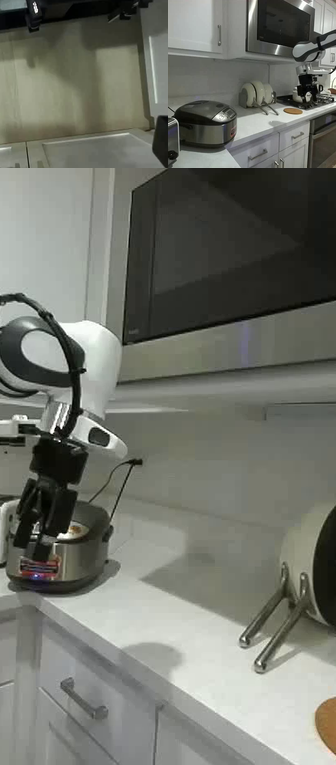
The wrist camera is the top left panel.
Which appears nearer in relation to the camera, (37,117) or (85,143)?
(85,143)

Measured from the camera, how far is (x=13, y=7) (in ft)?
1.811

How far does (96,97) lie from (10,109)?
38.2 cm

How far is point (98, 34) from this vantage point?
4.511 feet

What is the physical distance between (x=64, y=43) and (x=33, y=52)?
14.4 cm

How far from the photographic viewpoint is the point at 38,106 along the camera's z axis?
1.333 meters

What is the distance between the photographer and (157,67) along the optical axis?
3.990 feet

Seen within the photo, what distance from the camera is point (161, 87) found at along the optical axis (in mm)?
1205

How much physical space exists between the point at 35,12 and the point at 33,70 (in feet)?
2.628

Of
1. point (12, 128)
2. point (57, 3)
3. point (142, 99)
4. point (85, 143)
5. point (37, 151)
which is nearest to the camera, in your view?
point (57, 3)

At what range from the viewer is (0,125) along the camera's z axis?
4.272 ft

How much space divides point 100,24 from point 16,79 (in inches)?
17.05

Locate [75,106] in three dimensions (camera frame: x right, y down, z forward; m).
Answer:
(-0.041, 0.097, 1.363)

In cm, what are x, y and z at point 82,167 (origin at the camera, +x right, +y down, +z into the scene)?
(-0.6, 22.7, 84.4)

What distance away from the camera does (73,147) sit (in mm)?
1073

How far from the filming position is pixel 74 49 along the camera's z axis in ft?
4.456

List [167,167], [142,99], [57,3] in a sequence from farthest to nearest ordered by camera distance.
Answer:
[142,99]
[57,3]
[167,167]

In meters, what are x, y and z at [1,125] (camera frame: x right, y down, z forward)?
(-0.360, 0.182, 1.303)

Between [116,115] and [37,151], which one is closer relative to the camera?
[37,151]

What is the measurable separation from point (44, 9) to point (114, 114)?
0.884 meters

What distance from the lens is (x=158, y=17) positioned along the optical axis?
1.159m

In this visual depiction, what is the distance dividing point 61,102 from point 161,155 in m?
1.197
